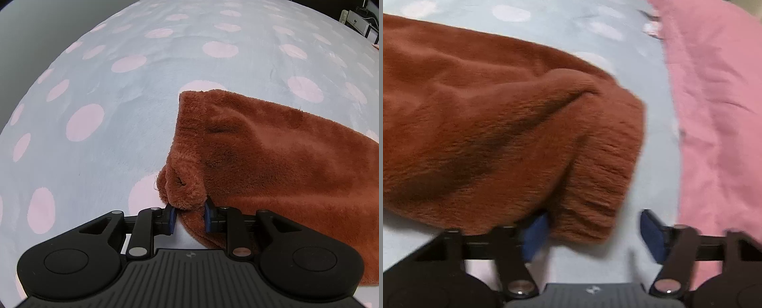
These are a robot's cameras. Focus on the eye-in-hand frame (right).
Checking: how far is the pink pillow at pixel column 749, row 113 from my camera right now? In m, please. 0.262 m
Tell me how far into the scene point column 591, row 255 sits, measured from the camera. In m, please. 0.179 m
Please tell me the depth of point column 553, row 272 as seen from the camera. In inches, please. 6.4 in
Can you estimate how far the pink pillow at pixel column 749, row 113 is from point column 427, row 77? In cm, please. 36.4 cm
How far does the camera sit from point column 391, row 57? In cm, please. 18.2 cm
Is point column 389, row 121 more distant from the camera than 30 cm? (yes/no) No
